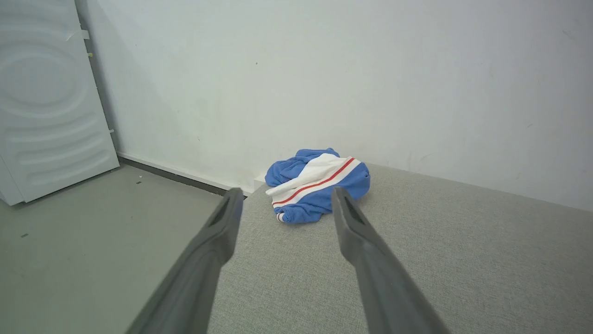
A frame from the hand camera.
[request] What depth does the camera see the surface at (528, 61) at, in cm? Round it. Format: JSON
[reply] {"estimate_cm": 47}
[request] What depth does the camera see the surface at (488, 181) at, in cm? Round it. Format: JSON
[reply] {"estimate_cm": 60}
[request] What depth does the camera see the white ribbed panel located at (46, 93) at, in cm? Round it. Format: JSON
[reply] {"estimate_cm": 90}
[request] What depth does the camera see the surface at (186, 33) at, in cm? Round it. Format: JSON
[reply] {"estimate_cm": 80}
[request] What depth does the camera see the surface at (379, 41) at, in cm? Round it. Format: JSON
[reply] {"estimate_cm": 58}
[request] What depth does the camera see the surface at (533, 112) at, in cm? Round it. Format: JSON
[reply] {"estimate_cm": 50}
